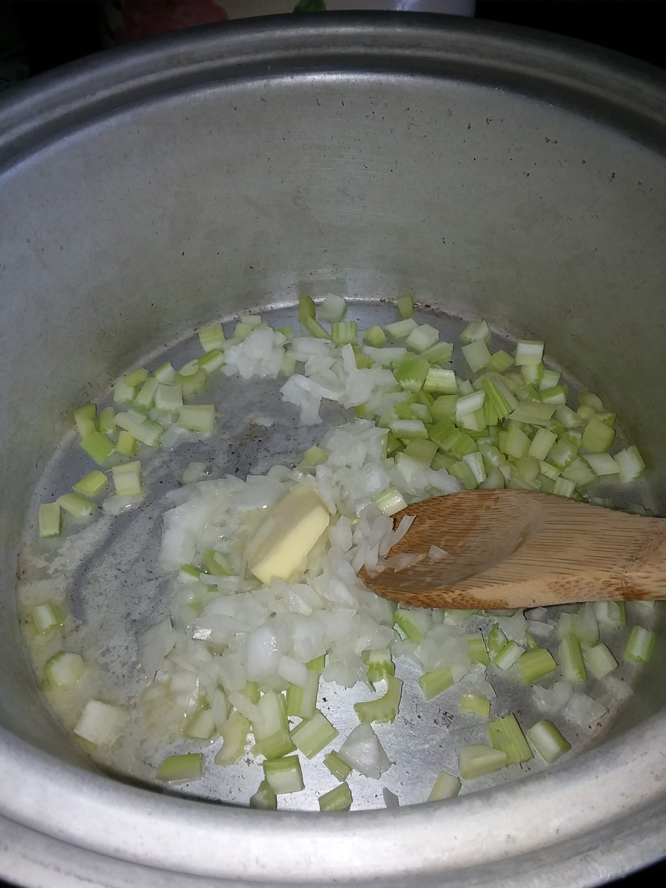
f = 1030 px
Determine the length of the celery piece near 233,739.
1.7 centimeters.
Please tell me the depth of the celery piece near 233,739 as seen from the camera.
31.7 centimeters.
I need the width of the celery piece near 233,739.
0.9 centimeters.
